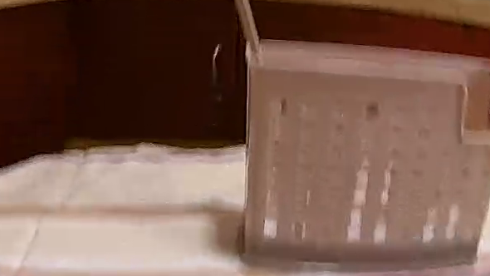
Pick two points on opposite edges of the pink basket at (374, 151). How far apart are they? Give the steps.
True span: about 15.3 cm
Edges: (373, 262), (380, 48)
Span in the image = sqrt((380 - 373)^2 + (262 - 48)^2) = 214 px
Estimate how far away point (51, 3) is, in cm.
90.2
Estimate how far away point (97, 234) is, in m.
0.398
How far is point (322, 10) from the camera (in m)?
0.741
